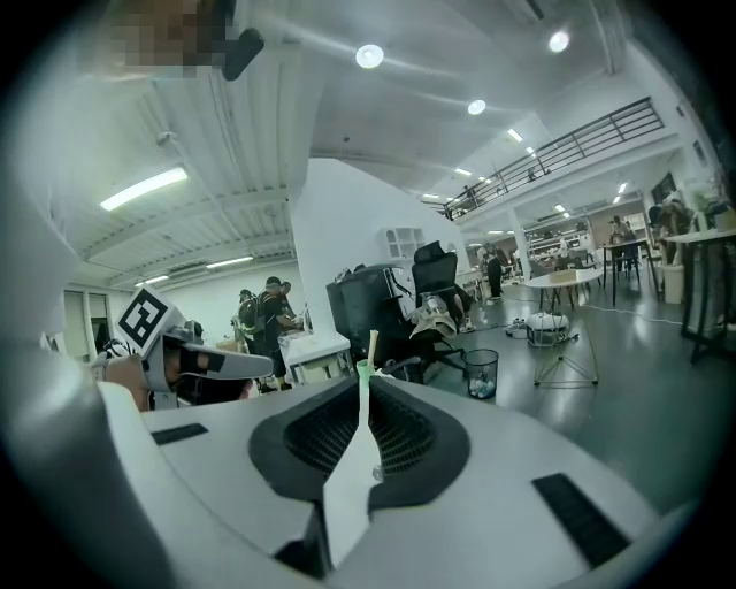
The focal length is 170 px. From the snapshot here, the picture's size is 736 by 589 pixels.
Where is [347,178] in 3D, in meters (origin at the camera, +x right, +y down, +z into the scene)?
(-0.359, -2.311, 3.197)

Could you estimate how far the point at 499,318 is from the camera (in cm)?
228.8

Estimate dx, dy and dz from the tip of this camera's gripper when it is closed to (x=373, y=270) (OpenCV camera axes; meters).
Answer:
(0.087, -0.261, 1.653)

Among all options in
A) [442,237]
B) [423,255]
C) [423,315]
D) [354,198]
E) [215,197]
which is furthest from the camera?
[442,237]

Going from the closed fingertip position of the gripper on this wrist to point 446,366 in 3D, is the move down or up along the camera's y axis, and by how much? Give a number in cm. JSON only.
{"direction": "down", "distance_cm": 66.0}

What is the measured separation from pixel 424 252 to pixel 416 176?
6418 millimetres

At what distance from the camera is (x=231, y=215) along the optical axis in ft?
8.950

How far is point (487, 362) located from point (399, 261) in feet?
8.285

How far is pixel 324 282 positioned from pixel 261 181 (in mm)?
1821

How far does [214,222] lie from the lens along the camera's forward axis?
2.629 meters

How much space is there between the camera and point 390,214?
3.474 metres

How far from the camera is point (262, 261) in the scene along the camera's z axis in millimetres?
4416

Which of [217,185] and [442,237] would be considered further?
[442,237]

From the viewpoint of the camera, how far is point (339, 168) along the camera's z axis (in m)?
3.175

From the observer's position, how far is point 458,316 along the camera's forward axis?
1394 millimetres

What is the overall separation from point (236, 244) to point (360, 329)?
393.6 centimetres

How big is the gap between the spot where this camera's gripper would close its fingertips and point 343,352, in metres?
1.306

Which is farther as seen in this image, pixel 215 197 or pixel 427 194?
pixel 427 194

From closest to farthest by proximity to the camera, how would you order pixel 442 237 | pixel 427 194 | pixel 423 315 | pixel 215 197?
pixel 423 315
pixel 215 197
pixel 442 237
pixel 427 194

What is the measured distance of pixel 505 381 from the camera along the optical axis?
0.991 m

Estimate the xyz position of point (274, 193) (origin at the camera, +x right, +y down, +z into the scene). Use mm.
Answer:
(-1427, -1529, 2333)

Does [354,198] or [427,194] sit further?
[427,194]

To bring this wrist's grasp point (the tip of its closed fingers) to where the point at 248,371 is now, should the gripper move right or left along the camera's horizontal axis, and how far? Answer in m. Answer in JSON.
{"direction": "left", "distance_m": 0.120}

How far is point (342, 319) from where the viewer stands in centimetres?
213.2

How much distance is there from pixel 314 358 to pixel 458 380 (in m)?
1.159

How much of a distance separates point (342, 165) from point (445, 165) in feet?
16.191

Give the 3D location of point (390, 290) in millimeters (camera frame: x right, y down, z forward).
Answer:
(261, -8, 1789)
